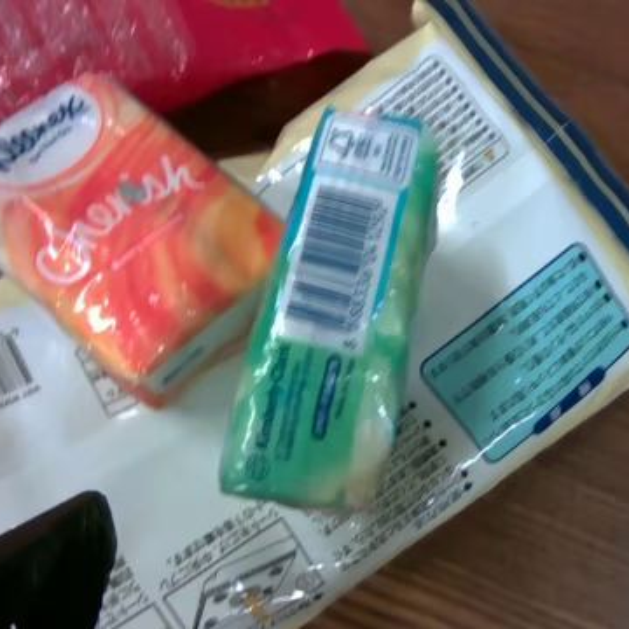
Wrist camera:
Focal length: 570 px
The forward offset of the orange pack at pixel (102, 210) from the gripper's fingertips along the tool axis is 5.5 cm.
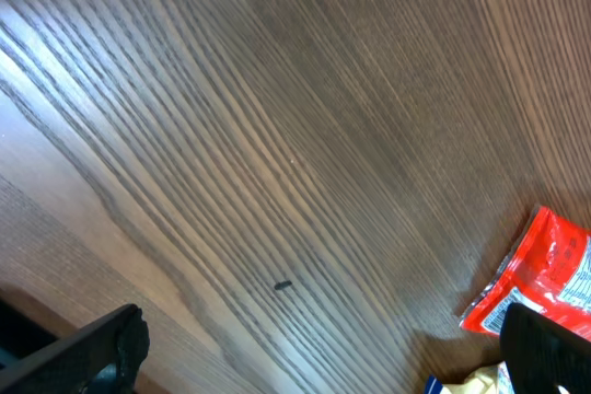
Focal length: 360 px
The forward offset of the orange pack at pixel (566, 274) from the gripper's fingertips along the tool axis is 12.1 cm.
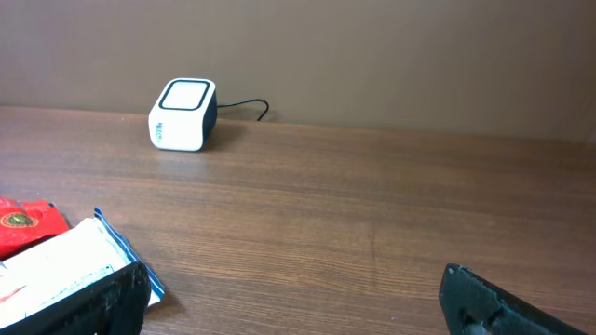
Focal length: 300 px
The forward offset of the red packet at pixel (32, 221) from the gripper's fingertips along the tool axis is 18.0 cm.
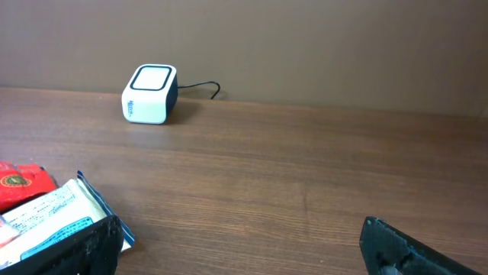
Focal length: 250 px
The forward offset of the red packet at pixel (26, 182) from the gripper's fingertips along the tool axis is 18.0 cm.
